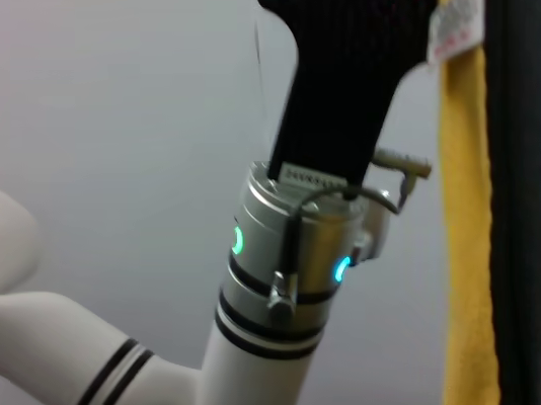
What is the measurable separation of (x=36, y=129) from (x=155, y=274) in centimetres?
21.1

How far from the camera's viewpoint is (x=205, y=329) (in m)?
0.67

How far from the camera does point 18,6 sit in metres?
0.71

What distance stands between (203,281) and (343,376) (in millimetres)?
186

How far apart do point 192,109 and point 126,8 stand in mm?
141

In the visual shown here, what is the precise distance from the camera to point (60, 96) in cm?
70.1

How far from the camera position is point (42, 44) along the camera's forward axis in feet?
2.32

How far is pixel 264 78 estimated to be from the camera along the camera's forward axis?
711 millimetres

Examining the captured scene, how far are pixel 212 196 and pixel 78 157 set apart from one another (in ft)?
0.51

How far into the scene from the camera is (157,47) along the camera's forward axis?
0.71 m

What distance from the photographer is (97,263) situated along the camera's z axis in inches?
26.55

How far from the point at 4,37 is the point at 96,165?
0.593ft

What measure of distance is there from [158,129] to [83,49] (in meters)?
0.13

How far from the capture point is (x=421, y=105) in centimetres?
71.8

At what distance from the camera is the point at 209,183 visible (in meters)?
0.69

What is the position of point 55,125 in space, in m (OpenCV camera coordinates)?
(-0.241, -0.087, 0.696)

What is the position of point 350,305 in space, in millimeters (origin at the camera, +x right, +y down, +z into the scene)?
(89, 115, 684)

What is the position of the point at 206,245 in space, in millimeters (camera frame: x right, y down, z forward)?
(-72, 48, 681)
